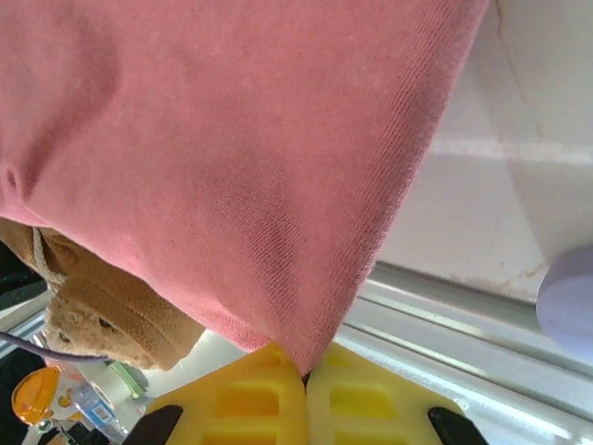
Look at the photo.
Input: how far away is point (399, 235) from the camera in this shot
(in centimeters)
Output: Approximately 20.1 cm.
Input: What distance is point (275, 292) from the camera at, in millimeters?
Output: I'd say 97 mm.
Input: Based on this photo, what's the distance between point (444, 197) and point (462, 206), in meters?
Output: Best guess: 0.009 m.
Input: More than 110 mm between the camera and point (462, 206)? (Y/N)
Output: Y
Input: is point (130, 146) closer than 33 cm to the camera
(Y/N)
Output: Y
